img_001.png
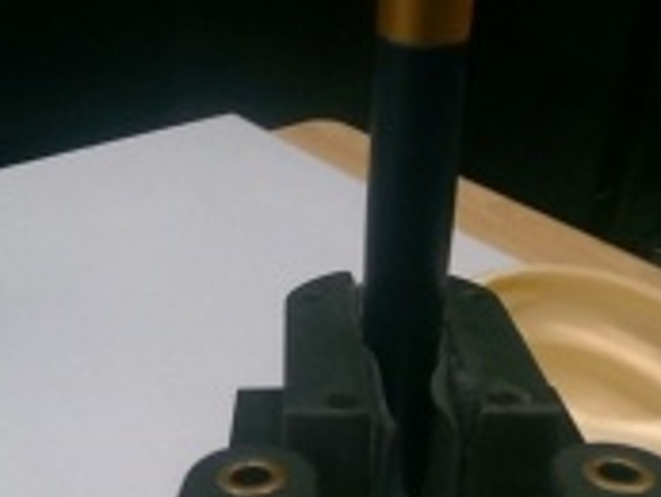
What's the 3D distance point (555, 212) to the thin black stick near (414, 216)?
Roughly 1649 millimetres.
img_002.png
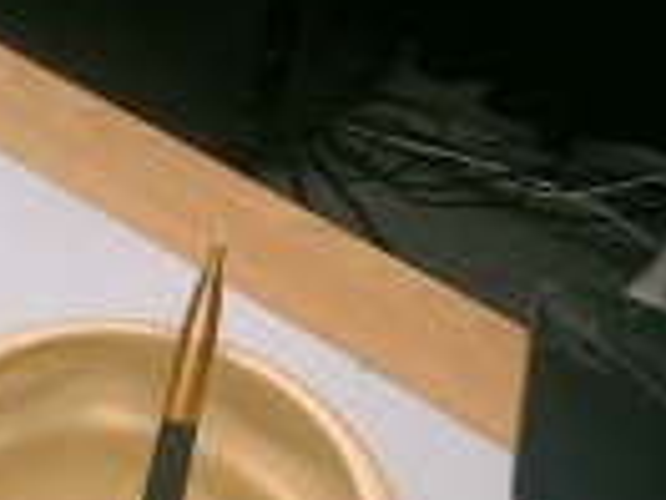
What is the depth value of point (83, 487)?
240 millimetres.
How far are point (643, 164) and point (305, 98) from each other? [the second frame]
roughly 700 millimetres
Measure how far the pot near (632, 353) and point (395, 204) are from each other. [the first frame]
About 232 millimetres apart.
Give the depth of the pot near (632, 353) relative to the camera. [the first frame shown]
Around 290 millimetres.
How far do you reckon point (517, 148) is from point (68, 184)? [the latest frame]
Somewhere around 1751 millimetres.
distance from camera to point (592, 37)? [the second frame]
2083 millimetres from the camera.
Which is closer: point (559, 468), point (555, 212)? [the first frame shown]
Point (559, 468) sits closer.
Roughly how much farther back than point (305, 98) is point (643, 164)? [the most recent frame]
Depth difference is 355 millimetres.
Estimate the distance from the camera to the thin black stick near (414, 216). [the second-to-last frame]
Maybe 84 millimetres.
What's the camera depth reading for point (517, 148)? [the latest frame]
I'd estimate 2152 millimetres.
